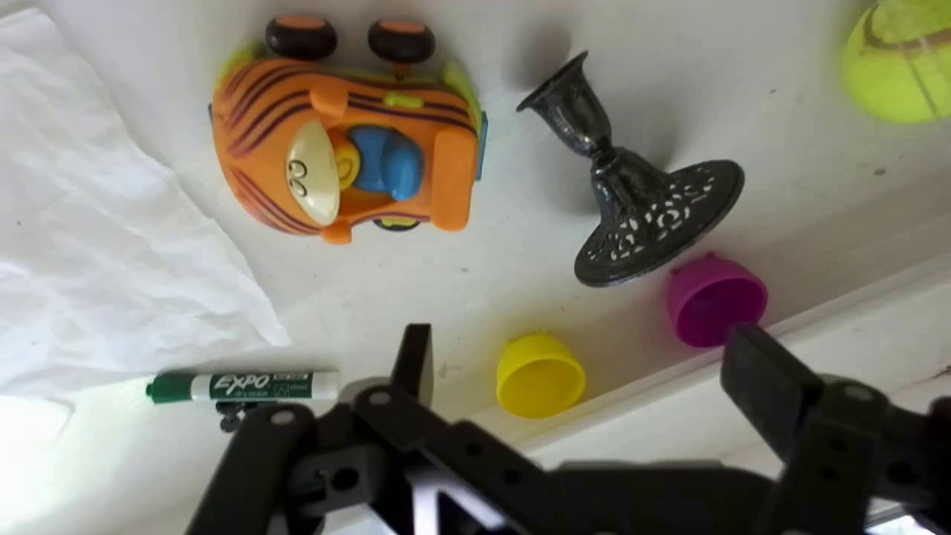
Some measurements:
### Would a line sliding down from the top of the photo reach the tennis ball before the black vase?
yes

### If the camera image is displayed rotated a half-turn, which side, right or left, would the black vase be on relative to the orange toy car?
left

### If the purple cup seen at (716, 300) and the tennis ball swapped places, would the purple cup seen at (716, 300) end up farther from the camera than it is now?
no

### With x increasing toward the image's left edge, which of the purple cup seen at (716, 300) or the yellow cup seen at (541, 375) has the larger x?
the yellow cup

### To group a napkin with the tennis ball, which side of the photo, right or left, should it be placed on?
right

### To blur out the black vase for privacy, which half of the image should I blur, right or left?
right

